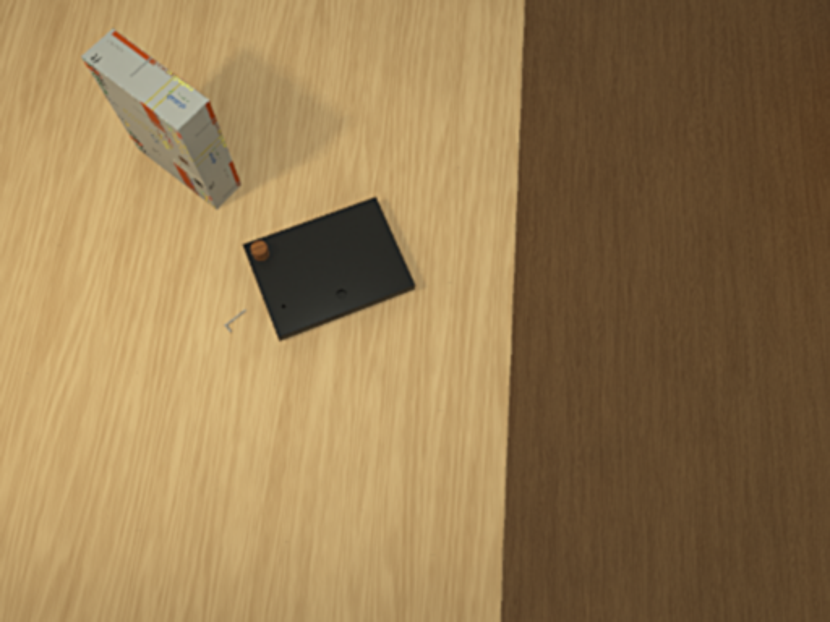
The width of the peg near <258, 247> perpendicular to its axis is 0.8in.
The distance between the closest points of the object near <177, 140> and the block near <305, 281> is 2.8in.
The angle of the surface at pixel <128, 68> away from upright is 90°.
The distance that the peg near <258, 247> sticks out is 0.8in.
